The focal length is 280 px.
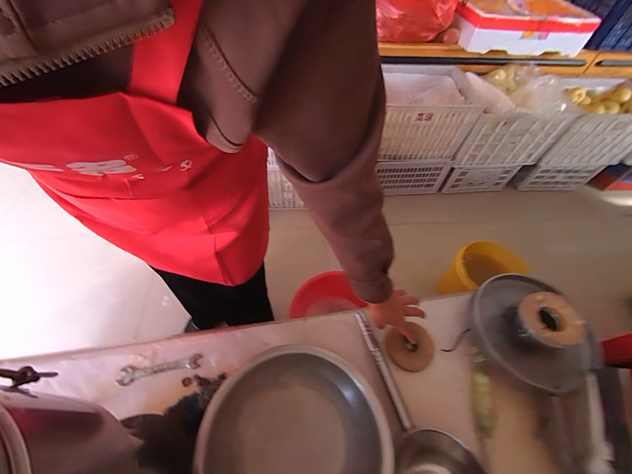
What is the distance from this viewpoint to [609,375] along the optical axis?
0.553 meters

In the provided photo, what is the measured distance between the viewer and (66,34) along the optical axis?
0.397 ft

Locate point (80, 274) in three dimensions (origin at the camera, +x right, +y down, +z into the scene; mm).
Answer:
(-950, 152, 1115)

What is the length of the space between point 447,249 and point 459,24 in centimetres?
118.4

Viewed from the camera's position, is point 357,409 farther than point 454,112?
No

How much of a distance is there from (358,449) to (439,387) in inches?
9.03

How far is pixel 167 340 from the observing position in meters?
0.614

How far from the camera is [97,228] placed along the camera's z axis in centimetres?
51.9

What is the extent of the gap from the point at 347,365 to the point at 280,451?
192 millimetres

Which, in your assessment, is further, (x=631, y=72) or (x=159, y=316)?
(x=631, y=72)

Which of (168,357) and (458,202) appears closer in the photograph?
(168,357)

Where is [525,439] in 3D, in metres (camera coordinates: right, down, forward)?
(0.443, 0.429, 0.584)

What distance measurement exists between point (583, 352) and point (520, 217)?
1.335 metres

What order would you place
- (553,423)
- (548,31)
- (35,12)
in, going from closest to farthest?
(35,12) → (553,423) → (548,31)

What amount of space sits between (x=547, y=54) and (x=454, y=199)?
2.629 feet

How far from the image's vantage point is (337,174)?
0.286m

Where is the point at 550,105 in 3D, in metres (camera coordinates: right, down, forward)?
(1.044, -0.583, 1.227)

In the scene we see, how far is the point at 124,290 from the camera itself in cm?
118.0

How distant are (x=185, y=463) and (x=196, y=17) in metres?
0.603

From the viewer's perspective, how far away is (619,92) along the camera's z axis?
1.475 meters

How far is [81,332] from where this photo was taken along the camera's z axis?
100.6 cm

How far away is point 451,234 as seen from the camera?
5.791 feet

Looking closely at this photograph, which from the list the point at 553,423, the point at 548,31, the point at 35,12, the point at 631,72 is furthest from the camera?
the point at 631,72
